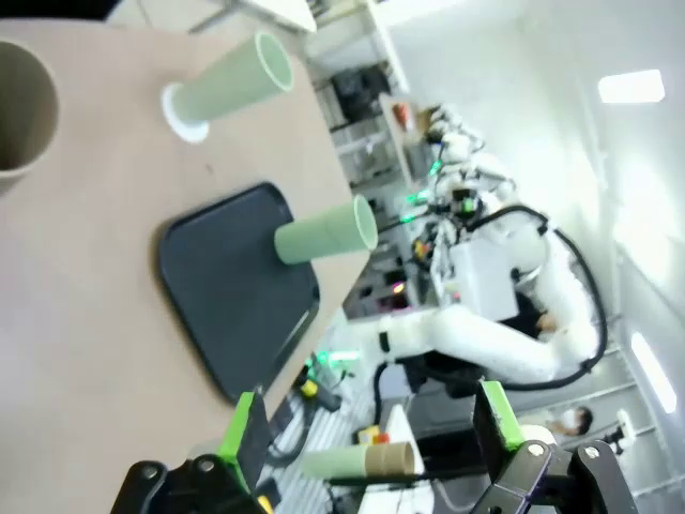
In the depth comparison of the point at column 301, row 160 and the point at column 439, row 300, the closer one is the point at column 301, row 160.
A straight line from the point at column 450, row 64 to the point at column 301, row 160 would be four hundred thirty-eight centimetres long.
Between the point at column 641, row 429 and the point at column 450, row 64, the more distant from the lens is the point at column 450, row 64.
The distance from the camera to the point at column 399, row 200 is two hundred forty-six centimetres.
